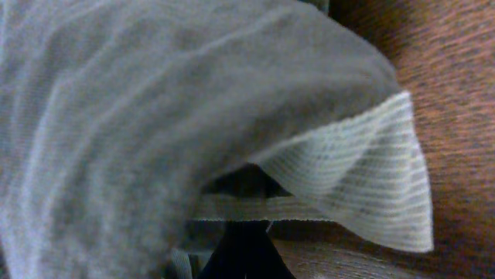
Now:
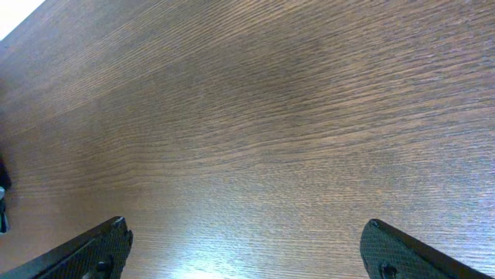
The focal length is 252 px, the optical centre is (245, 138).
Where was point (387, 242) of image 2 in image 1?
on the gripper
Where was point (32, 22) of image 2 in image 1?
out of view
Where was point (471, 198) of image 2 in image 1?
out of view
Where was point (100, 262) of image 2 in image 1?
on the gripper
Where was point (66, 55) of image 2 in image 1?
out of view
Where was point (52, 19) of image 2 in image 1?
out of view
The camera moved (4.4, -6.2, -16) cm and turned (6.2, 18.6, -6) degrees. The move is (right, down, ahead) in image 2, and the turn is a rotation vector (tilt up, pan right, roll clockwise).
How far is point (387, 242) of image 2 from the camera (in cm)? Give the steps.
In image 1: it moves with the camera, so can't triangulate
Estimated depth ≈ 7.9 cm
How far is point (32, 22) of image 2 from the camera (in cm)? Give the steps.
In image 1: out of view, so can't triangulate
Estimated depth ≈ 34.7 cm
